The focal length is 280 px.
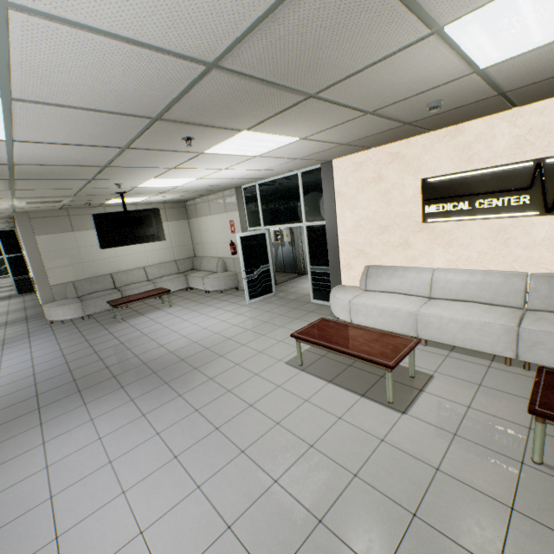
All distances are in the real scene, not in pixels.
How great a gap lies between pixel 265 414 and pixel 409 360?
1.99m

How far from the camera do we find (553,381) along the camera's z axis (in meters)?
2.52

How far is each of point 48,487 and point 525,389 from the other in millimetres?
5213

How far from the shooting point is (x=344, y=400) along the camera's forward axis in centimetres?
341

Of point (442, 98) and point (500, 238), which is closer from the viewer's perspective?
point (442, 98)

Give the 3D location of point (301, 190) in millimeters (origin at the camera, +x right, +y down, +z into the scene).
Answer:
(590, -2082, 6629)

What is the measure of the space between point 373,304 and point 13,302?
608 inches

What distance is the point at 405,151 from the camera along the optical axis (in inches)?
187

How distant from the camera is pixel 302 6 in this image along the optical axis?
53.8 inches

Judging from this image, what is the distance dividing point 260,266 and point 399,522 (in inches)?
253

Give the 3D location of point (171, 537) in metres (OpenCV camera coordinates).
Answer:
(-0.81, 2.01, 2.14)

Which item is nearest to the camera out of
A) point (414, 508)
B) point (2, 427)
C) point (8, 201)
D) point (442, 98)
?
point (414, 508)

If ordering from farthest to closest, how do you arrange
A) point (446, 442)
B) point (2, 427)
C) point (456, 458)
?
1. point (2, 427)
2. point (446, 442)
3. point (456, 458)

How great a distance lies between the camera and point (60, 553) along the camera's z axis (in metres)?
2.12

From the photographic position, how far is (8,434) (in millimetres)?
3559

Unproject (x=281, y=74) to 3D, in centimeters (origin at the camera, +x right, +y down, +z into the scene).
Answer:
(3, -146, 201)

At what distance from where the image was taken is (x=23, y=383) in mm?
4844

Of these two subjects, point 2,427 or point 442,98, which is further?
point 2,427

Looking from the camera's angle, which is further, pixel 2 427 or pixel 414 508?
pixel 2 427

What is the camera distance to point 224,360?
477 centimetres

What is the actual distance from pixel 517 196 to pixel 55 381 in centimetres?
773

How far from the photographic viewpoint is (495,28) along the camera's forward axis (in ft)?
5.77

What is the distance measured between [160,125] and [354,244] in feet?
14.2
